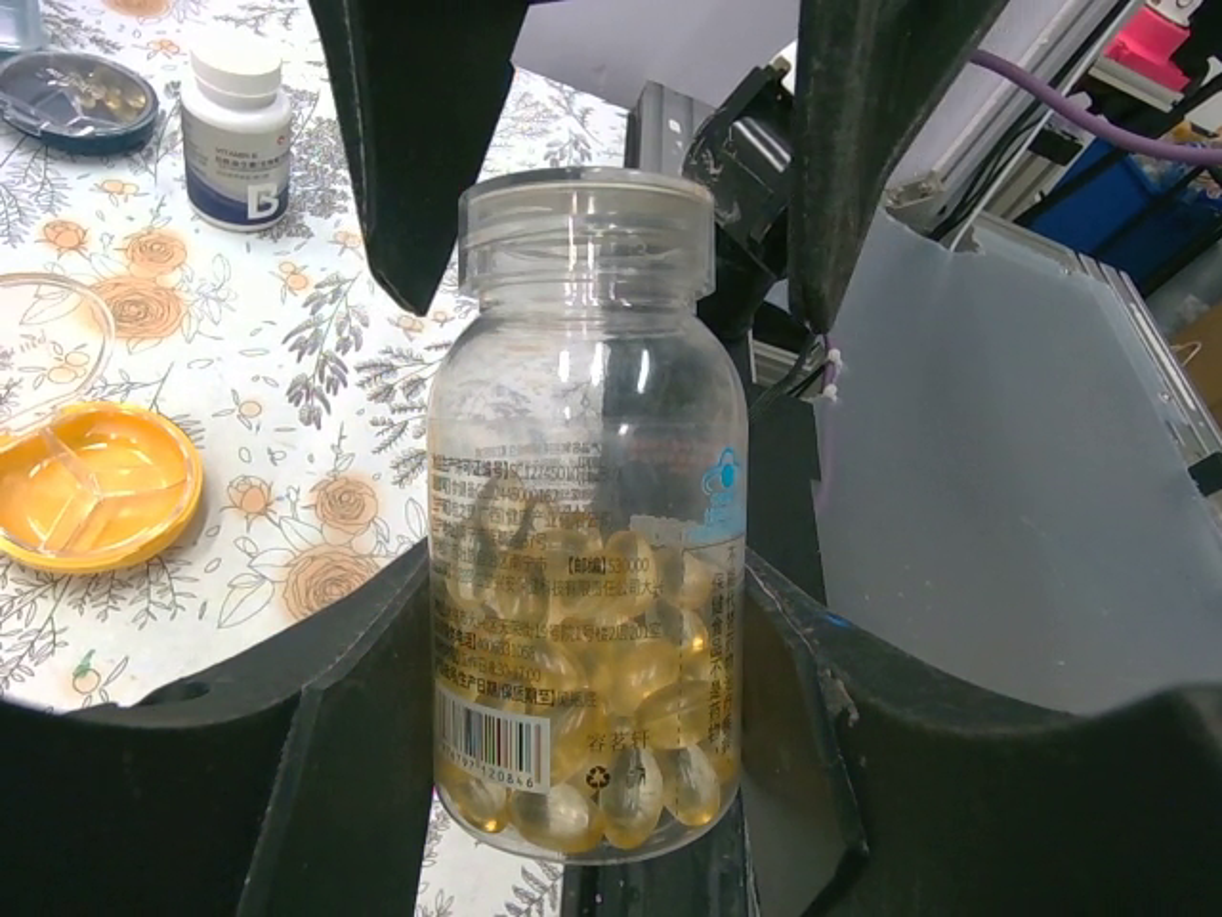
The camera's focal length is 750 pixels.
The jar at pixel 587,409 width?

47 mm

I'd like the real length of the jar at pixel 587,409, please.

94 mm

